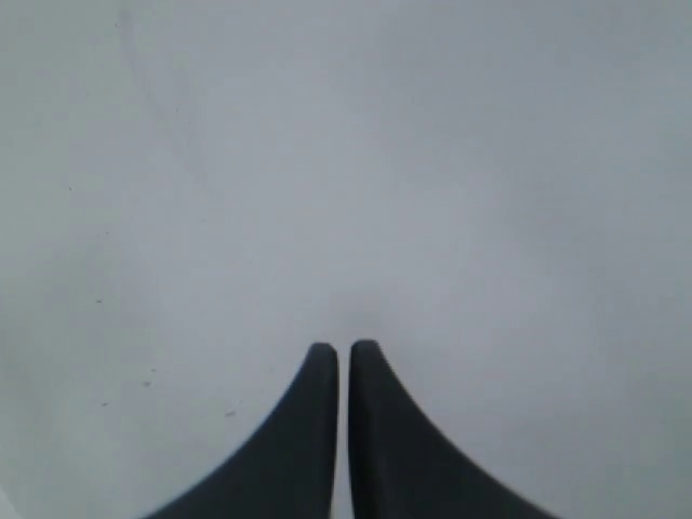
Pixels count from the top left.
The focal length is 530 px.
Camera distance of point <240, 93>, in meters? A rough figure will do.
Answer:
0.62
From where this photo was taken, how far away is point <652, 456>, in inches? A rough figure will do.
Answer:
22
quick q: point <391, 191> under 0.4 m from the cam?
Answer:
no
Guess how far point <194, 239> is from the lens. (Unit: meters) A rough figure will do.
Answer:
0.67
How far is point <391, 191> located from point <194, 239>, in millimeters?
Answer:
258
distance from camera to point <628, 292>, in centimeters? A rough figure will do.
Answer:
53
